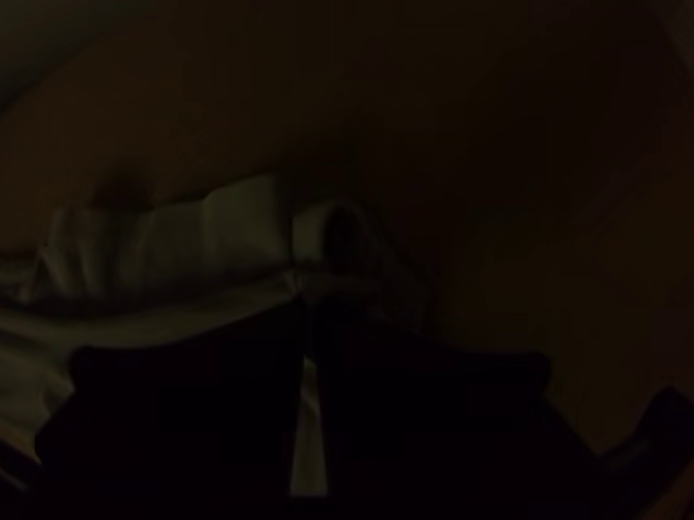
Input: What's the distance to the shirt at (167, 247) from the camera position?
a: 0.130 m
b: 0.078 m
Output: a
Input: How far does the surface at (188, 244) sit from the shirt at (167, 247) in m?
Output: 0.012 m
Input: Need depth of the surface at (417, 221) from the camera.
a: 0.235 m
b: 0.143 m
Output: b
Input: I'm trying to figure out if the surface at (188, 244) or the surface at (329, 38) is closer to the camera. Which?
a: the surface at (188, 244)
b: the surface at (329, 38)
Output: a
Input: What is the depth value of the surface at (131, 322)?
a: 0.133 m
b: 0.066 m
c: 0.271 m
d: 0.550 m
Output: a
Input: depth of the surface at (484, 141)
a: 0.248 m
b: 0.435 m
c: 0.141 m
d: 0.081 m
Output: c
Input: Estimate the distance between the camera and the surface at (233, 18).
a: 0.075 m
b: 0.160 m
Output: b
